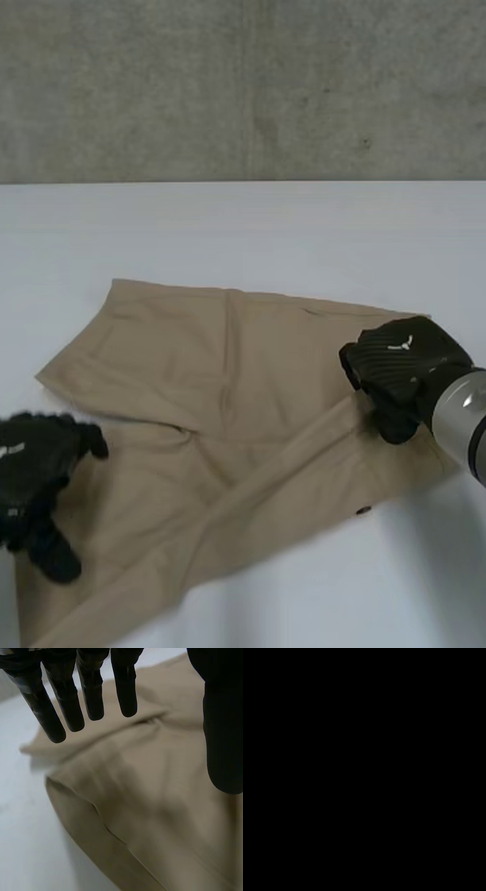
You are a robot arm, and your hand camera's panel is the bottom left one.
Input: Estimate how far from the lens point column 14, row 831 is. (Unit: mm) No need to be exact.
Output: 301 mm
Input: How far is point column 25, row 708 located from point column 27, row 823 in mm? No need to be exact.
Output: 462 mm
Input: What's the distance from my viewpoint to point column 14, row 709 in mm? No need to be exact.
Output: 636 mm
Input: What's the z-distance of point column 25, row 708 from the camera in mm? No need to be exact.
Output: 640 mm
